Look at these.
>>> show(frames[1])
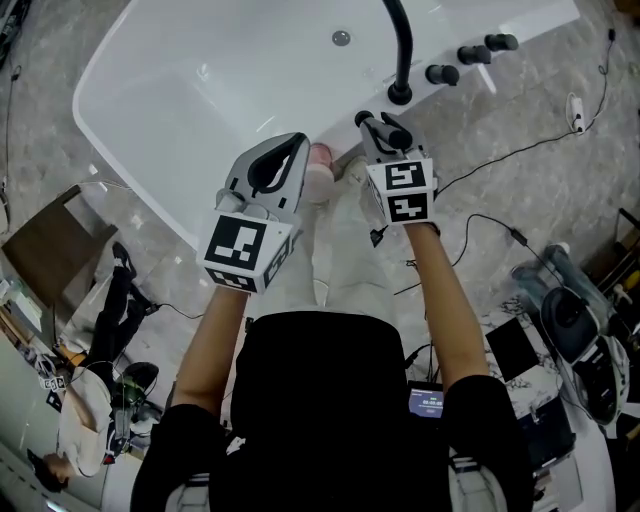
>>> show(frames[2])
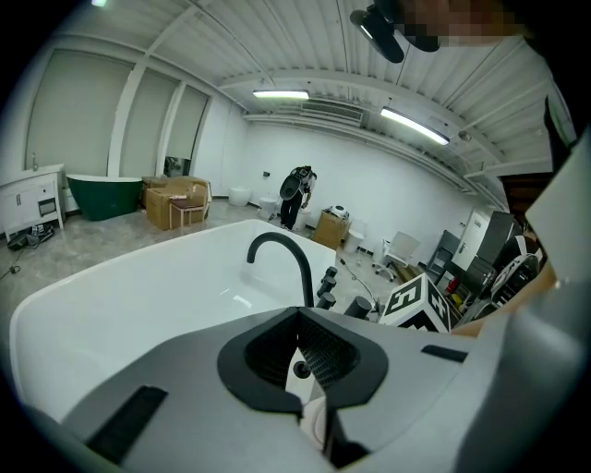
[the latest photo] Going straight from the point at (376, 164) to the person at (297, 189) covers 2.11 meters.
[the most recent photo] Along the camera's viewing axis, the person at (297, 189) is 2.38 meters out.
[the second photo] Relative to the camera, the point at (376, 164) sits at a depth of 2.84 meters.
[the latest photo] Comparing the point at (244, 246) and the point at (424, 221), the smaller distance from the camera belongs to the point at (244, 246).
